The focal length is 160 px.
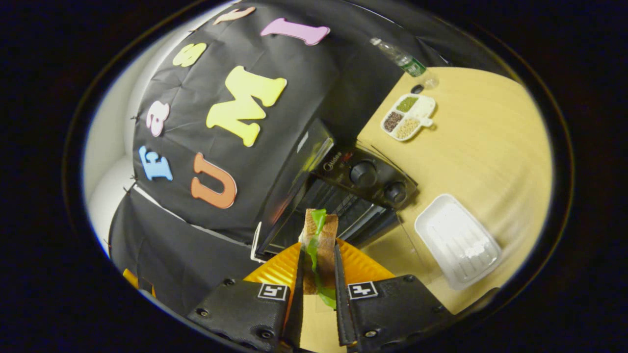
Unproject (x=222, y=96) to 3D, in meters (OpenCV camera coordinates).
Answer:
(-0.395, -0.409, 0.495)

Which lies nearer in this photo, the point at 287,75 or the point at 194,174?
the point at 287,75

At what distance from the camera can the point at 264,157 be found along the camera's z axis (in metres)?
0.639

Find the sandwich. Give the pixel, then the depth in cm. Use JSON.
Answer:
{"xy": [319, 240], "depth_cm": 13.0}

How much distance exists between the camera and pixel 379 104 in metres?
0.519

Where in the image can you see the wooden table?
(490, 146)

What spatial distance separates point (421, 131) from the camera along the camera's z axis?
298mm

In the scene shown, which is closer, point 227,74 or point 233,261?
point 227,74

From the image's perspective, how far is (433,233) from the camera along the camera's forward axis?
0.213 m

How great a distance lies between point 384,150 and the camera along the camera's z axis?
16.24 inches

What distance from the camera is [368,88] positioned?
0.484 meters

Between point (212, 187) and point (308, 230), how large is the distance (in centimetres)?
77.8

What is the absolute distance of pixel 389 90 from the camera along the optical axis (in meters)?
0.482

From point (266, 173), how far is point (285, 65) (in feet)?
1.752

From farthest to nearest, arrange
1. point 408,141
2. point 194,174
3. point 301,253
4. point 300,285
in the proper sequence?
point 194,174 → point 408,141 → point 301,253 → point 300,285

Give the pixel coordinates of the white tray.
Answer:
(459, 240)

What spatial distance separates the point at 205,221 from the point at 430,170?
1156 millimetres

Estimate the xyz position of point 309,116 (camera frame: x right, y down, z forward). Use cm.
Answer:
(-2.1, -27.6, 55.7)

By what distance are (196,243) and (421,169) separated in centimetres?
110.1

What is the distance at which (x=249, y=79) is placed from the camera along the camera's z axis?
0.469m
